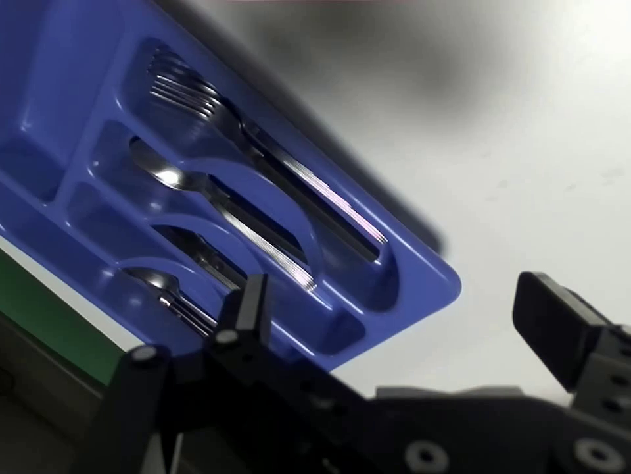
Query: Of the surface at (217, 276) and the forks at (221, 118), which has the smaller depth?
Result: forks at (221, 118)
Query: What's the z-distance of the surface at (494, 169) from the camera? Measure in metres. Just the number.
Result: 0.284
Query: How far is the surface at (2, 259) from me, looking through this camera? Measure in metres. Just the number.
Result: 0.511
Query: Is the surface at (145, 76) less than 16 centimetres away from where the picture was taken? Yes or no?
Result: no
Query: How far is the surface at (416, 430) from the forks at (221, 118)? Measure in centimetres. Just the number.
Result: 26.9
